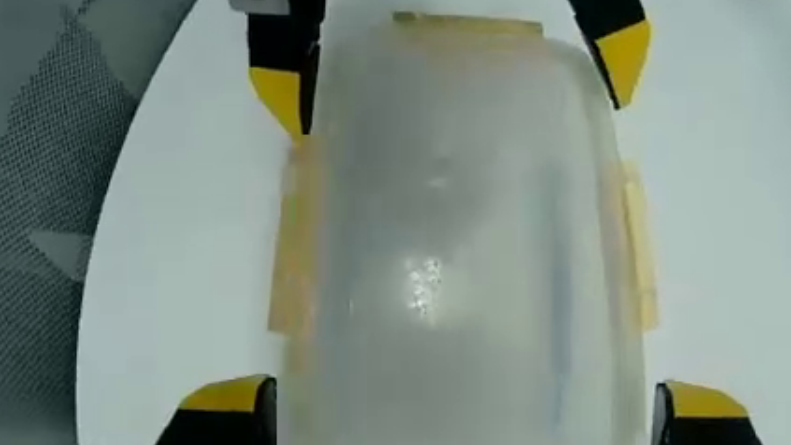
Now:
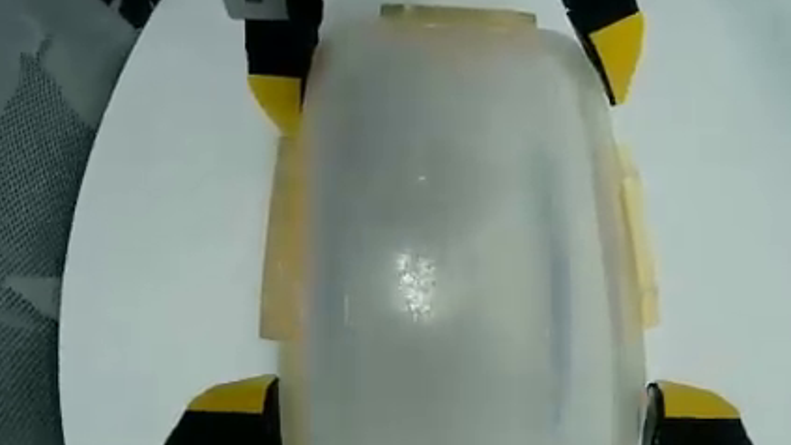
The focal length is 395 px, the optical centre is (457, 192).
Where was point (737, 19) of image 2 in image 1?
[757, 23]
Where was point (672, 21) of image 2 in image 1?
[697, 17]
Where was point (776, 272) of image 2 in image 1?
[788, 242]
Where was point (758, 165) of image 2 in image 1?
[771, 147]
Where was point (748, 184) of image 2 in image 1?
[762, 161]
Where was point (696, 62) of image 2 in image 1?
[717, 53]
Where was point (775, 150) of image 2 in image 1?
[787, 137]
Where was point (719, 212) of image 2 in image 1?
[736, 179]
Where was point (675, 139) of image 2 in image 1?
[698, 112]
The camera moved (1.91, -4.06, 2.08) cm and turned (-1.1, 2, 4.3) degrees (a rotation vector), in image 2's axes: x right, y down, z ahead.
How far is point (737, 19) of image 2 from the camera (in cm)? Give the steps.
Match in image 1: (757, 23)
Lens distortion: too large to triangulate
Depth ~ 30.5 cm
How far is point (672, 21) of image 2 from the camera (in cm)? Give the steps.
Match in image 1: (697, 17)
Lens distortion: too large to triangulate
Depth ~ 27.8 cm
